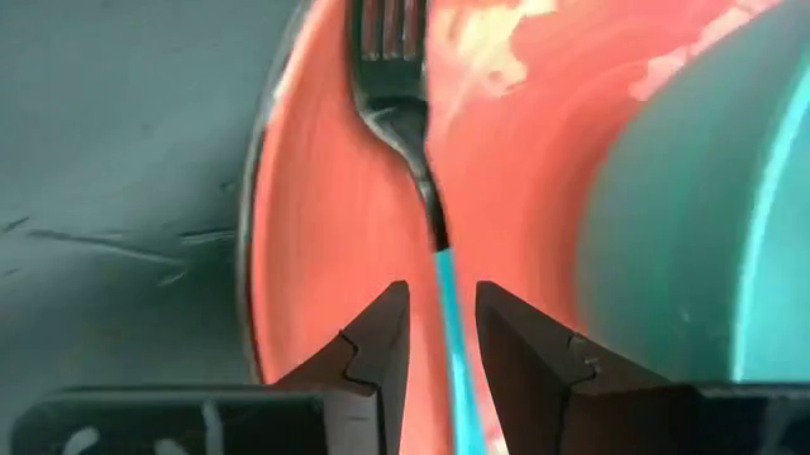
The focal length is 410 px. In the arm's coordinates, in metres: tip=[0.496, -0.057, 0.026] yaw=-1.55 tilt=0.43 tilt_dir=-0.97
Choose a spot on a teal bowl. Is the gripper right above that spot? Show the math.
Teal bowl: pixel (692, 248)
Where the gripper would land: (425, 289)
Gap right in the image ≈ 0.030 m
Gap up in the image ≈ 0.018 m
Image right, in the arm's axes = (cos(yaw), sin(yaw)) = (cos(-1.55), sin(-1.55)) = (0.021, -1.000)
Image up, in the arm's axes = (-sin(yaw), cos(yaw)) = (1.000, 0.021)
Move = gap right * image right + gap up * image up = 0.030 * (0.021, -1.000) + 0.018 * (1.000, 0.021) = (0.019, -0.030) m
Target = tip + move = (0.496, -0.057) + (0.019, -0.030) = (0.515, -0.087) m
Distance to move = sqrt(0.019^2 + (-0.030)^2) = 0.036 m
Lined up (within 0.02 m)? 0.036 >= 0.02, so no
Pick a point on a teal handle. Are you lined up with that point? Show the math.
Teal handle: pixel (468, 431)
Where the gripper would land: (425, 289)
Gap right in the image ≈ 0.013 m
Gap up in the image ≈ -0.047 m
Image right, in the arm's axes = (cos(yaw), sin(yaw)) = (cos(-1.55), sin(-1.55)) = (0.021, -1.000)
Image up, in the arm's axes = (-sin(yaw), cos(yaw)) = (1.000, 0.021)
Move = gap right * image right + gap up * image up = 0.013 * (0.021, -1.000) + (-0.047) * (1.000, 0.021) = (-0.047, -0.014) m
Target = tip + move = (0.496, -0.057) + (-0.047, -0.014) = (0.449, -0.071) m
Distance to move = sqrt((-0.047)^2 + (-0.014)^2) = 0.049 m
Lined up (within 0.02 m)? 0.049 >= 0.02, so no
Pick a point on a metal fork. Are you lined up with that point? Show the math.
Metal fork: pixel (386, 27)
Where the gripper would land: (425, 289)
Gap right in the image ≈ -0.012 m
Gap up in the image ≈ 0.072 m
Image right, in the arm's axes = (cos(yaw), sin(yaw)) = (cos(-1.55), sin(-1.55)) = (0.021, -1.000)
Image up, in the arm's axes = (-sin(yaw), cos(yaw)) = (1.000, 0.021)
Move = gap right * image right + gap up * image up = -0.012 * (0.021, -1.000) + 0.072 * (1.000, 0.021) = (0.072, 0.014) m
Target = tip + move = (0.496, -0.057) + (0.072, 0.014) = (0.568, -0.043) m
Distance to move = sqrt(0.072^2 + 0.014^2) = 0.073 m
Lined up (within 0.02 m)? 0.073 >= 0.02, so no
